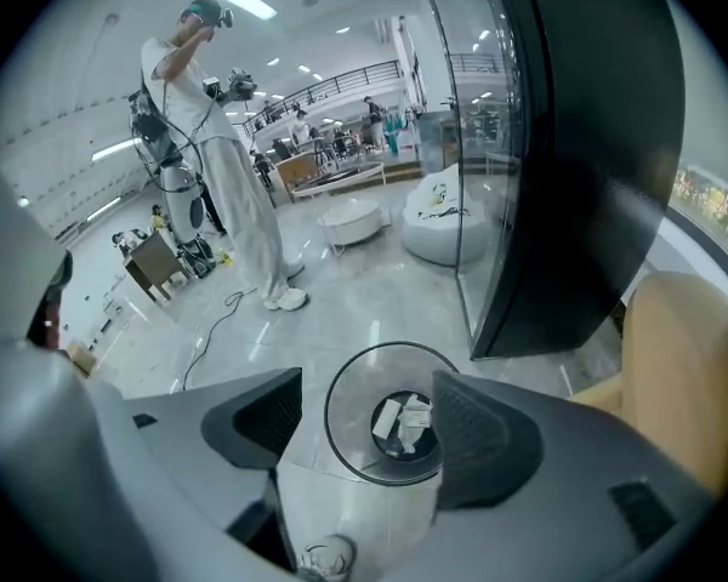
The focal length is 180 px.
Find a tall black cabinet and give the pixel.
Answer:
[585, 161]

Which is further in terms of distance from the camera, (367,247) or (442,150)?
(442,150)

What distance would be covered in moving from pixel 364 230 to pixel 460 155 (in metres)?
0.74

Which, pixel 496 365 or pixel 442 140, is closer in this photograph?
pixel 496 365

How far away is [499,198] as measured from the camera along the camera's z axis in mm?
237

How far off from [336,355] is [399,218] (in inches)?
43.39

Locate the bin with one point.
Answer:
[346,422]

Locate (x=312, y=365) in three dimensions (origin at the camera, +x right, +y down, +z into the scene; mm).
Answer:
(-192, 278, 647)

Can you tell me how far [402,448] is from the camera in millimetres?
388

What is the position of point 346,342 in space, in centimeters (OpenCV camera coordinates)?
(-6.7, 19.5, 68.0)

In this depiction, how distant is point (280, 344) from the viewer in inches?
29.67

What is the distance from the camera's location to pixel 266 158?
3.24 m

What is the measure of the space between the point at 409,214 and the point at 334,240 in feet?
1.62

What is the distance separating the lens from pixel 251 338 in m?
0.83

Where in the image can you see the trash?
(403,422)

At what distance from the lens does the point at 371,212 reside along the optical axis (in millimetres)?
1066

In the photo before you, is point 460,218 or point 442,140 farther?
point 442,140

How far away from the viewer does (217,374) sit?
717mm

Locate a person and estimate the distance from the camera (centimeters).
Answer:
(239, 210), 63.8 centimeters

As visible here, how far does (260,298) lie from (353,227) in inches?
28.42

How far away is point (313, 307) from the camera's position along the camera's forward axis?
868 millimetres
